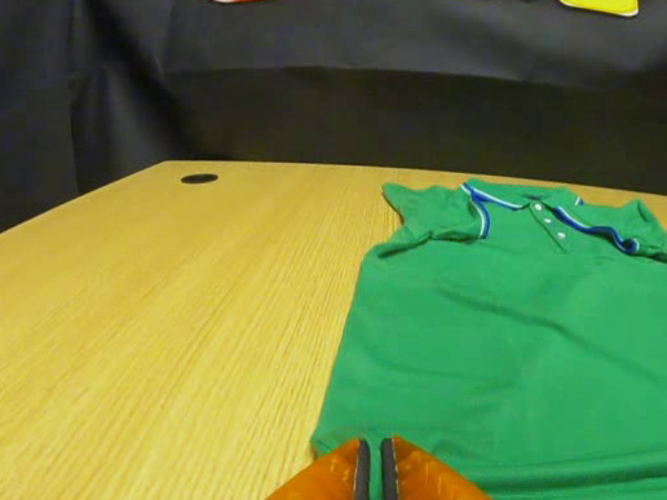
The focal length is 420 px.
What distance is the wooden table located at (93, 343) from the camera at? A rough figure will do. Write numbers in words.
Twenty-two centimetres
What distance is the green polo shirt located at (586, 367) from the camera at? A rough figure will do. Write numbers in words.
Eighteen centimetres
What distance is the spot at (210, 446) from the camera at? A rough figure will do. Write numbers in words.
Sixteen centimetres
